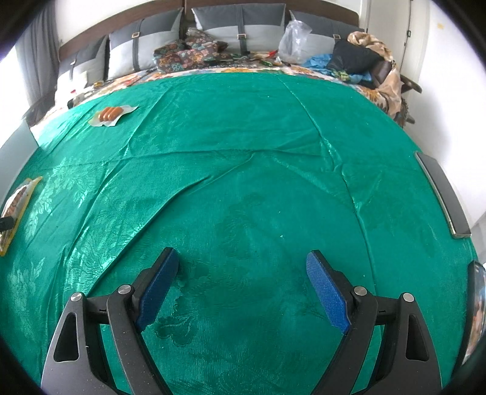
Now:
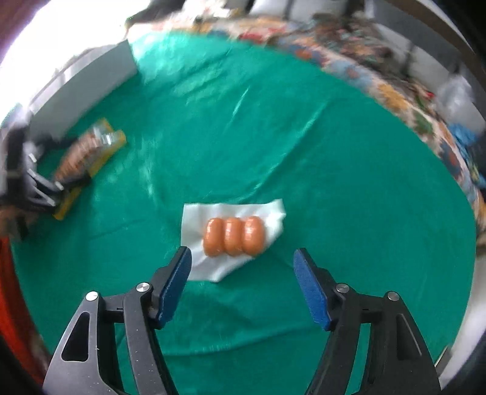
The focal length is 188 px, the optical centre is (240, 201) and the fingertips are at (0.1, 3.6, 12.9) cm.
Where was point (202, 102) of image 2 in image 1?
[85, 132]
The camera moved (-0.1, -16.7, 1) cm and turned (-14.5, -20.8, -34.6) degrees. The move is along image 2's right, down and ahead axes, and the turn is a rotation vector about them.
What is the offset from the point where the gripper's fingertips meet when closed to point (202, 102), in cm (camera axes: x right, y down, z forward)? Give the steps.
In image 1: (85, 132)
Lens distortion: too large to triangulate
Depth by eye ~ 24.9 cm
Right of the camera ~ -5.7 cm
Down from the camera ~ -14.8 cm
From the fingertips = (right, down, depth) - fingertips = (-5.7, -14.8, 24.9) - (0.1, 3.6, 12.9) = (-5.8, -18.4, 12.0) cm
Would closing now pinch that exact spot? no
